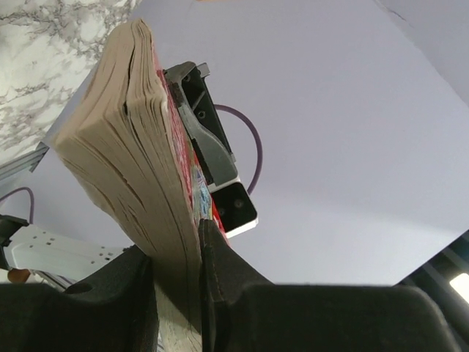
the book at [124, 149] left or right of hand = left
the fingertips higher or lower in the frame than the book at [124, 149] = lower
